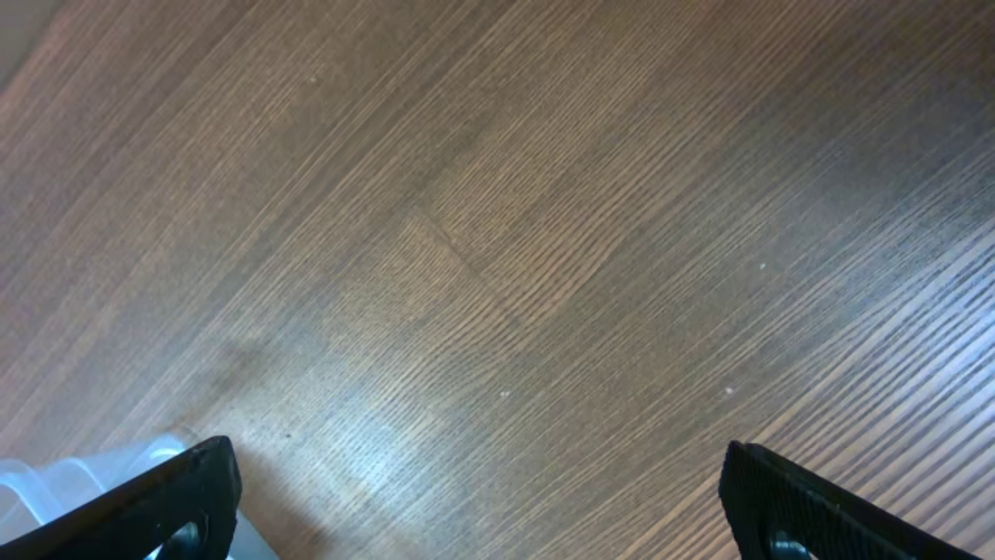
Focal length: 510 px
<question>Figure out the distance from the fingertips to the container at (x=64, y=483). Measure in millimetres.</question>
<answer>271</answer>
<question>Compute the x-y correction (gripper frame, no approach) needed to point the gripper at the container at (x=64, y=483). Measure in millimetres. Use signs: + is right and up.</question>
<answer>(-214, -125)</answer>
